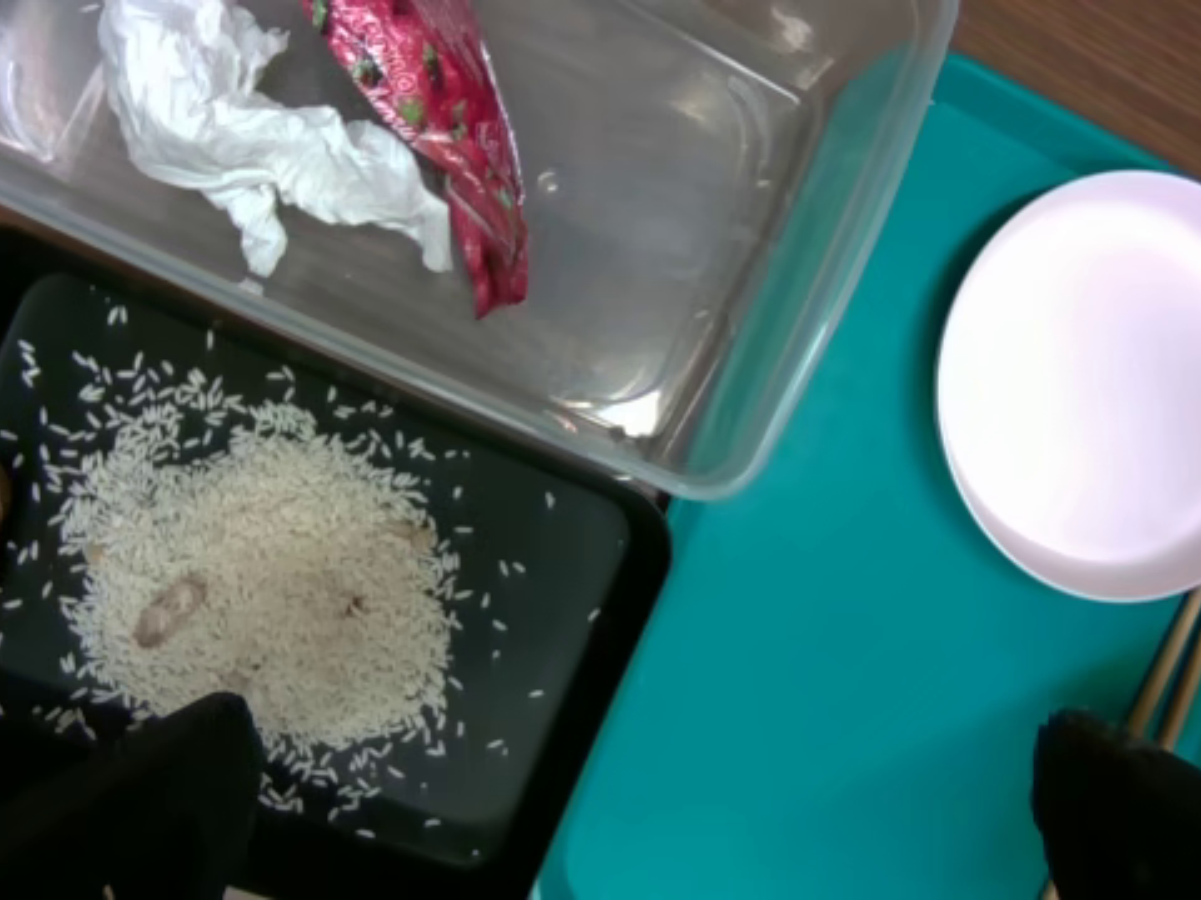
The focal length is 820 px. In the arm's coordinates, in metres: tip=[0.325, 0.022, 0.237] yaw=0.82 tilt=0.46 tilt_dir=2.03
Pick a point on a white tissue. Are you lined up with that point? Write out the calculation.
White tissue: pixel (238, 148)
Going straight down, the gripper lands at: (549, 515)
Error right in the picture ≈ -0.107 m
Error up in the picture ≈ 0.129 m
Picture right, in the arm's axes = (cos(yaw), sin(yaw)) = (cos(0.82), sin(0.82)) = (0.682, 0.731)
Picture up, in the arm's axes = (-sin(yaw), cos(yaw)) = (-0.731, 0.682)
Move = error right × picture right + error up × picture up = -0.107 × (0.682, 0.731) + 0.129 × (-0.731, 0.682) = (-0.167, 0.010) m
New position = tip + move = (0.325, 0.022) + (-0.167, 0.010) = (0.158, 0.032) m
Length of the move = √((-0.167)² + 0.010²) = 0.167 m
Lined up (within 0.02 m)? 0.167 ≥ 0.02, so no
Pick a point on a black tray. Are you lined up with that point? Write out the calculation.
Black tray: pixel (1, 291)
Going straight down, the gripper lands at: (549, 515)
Error right in the picture ≈ -0.199 m
Error up in the picture ≈ 0.084 m
Picture right, in the arm's axes = (cos(yaw), sin(yaw)) = (cos(0.82), sin(0.82)) = (0.682, 0.731)
Picture up, in the arm's axes = (-sin(yaw), cos(yaw)) = (-0.731, 0.682)
Move = error right × picture right + error up × picture up = -0.199 × (0.682, 0.731) + 0.084 × (-0.731, 0.682) = (-0.197, -0.088) m
New position = tip + move = (0.325, 0.022) + (-0.197, -0.088) = (0.128, -0.066) m
Length of the move = √((-0.197)² + (-0.088)²) = 0.216 m
Lined up (within 0.02 m)? 0.216 ≥ 0.02, so no
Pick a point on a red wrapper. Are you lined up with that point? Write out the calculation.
Red wrapper: pixel (406, 41)
Going straight down, the gripper lands at: (549, 515)
Error right in the picture ≈ -0.052 m
Error up in the picture ≈ 0.170 m
Picture right, in the arm's axes = (cos(yaw), sin(yaw)) = (cos(0.82), sin(0.82)) = (0.682, 0.731)
Picture up, in the arm's axes = (-sin(yaw), cos(yaw)) = (-0.731, 0.682)
Move = error right × picture right + error up × picture up = -0.052 × (0.682, 0.731) + 0.170 × (-0.731, 0.682) = (-0.160, 0.078) m
New position = tip + move = (0.325, 0.022) + (-0.160, 0.078) = (0.165, 0.100) m
Length of the move = √((-0.160)² + 0.078²) = 0.178 m
Lined up (within 0.02 m)? 0.178 ≥ 0.02, so no
